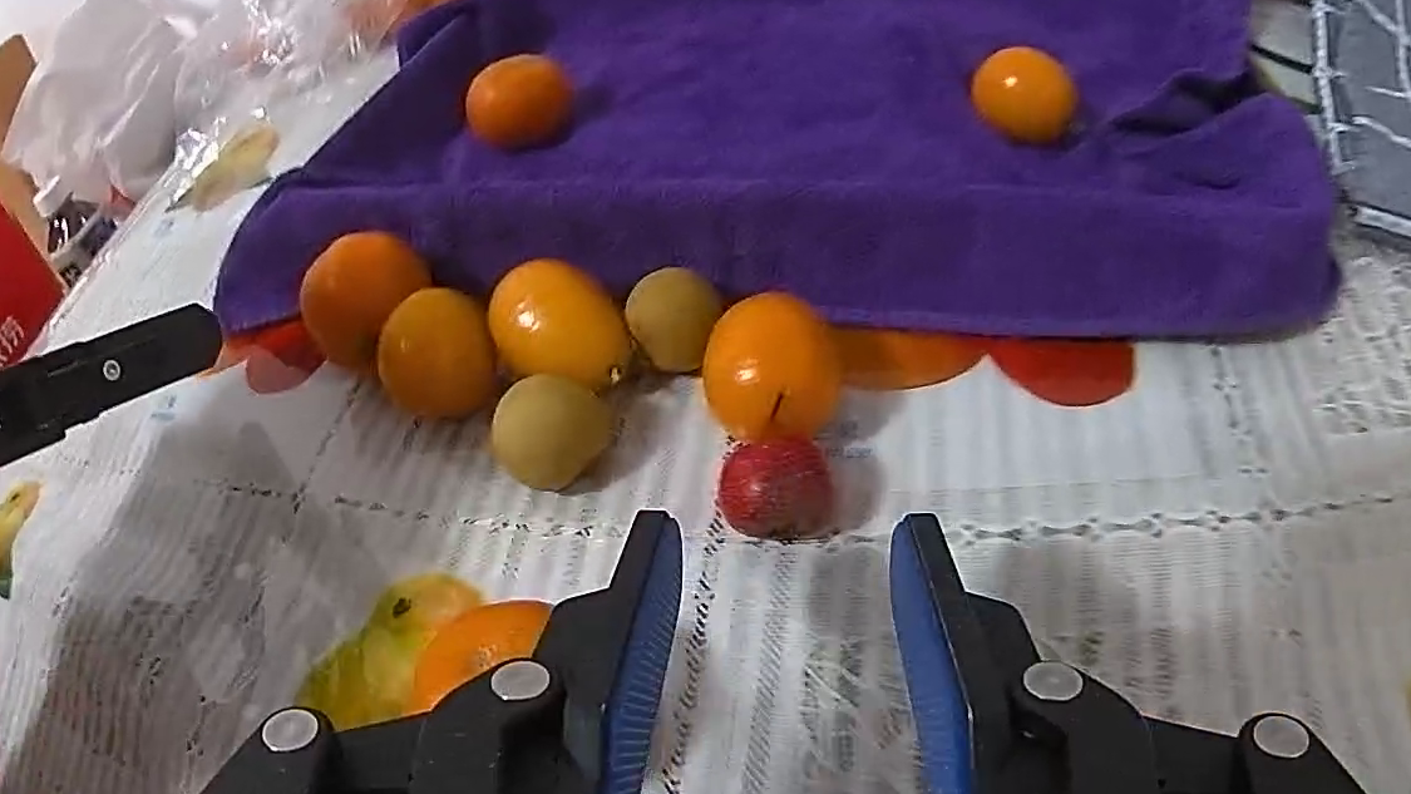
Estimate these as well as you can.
the purple towel at x=834, y=113/the tablecloth at x=1210, y=489 closer to camera: tablecloth
depth at the small red fruit at x=774, y=486 (cm): 15
